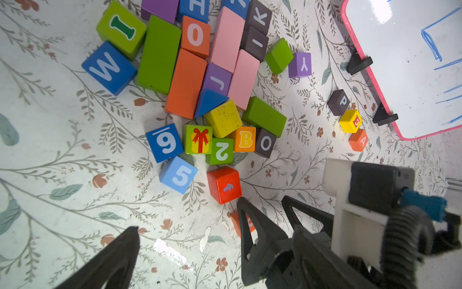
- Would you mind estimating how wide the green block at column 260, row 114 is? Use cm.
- 3.0 centimetres.
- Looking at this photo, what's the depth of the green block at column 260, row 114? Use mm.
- 208 millimetres.
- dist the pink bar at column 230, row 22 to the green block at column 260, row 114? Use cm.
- 10.4 centimetres.
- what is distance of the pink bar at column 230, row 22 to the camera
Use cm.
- 17.9 centimetres.
